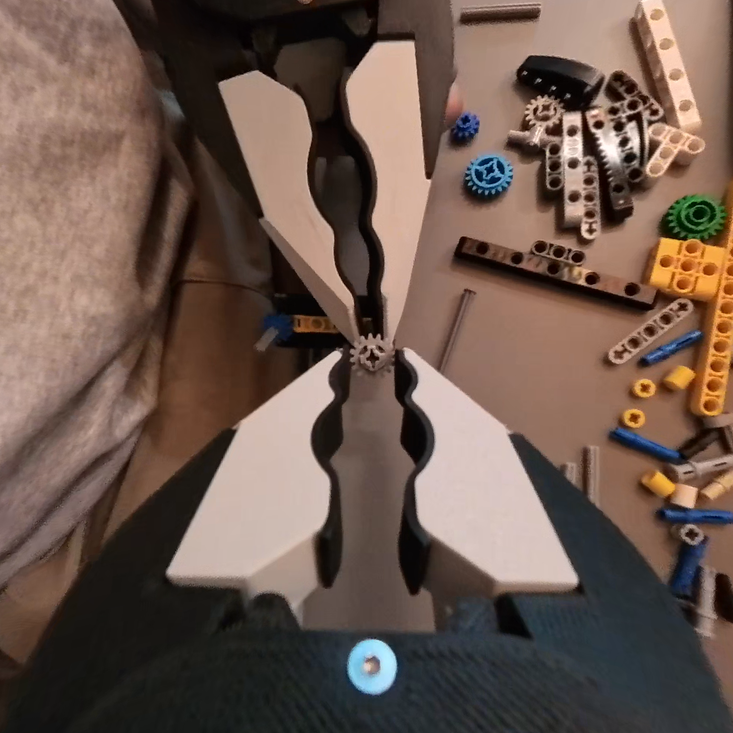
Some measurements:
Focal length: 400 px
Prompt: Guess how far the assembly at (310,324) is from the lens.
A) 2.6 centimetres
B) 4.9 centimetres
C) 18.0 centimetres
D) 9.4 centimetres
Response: C) 18.0 centimetres

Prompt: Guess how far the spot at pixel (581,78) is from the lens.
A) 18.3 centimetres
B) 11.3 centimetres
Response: A) 18.3 centimetres

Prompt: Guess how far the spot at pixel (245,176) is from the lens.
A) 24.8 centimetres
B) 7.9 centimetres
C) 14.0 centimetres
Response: C) 14.0 centimetres

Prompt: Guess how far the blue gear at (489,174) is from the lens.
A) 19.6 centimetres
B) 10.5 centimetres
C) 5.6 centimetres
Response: A) 19.6 centimetres

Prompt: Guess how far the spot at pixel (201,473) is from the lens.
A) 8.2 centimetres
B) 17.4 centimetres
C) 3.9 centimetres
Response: A) 8.2 centimetres

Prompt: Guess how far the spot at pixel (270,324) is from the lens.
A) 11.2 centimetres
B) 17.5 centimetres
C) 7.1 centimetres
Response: B) 17.5 centimetres

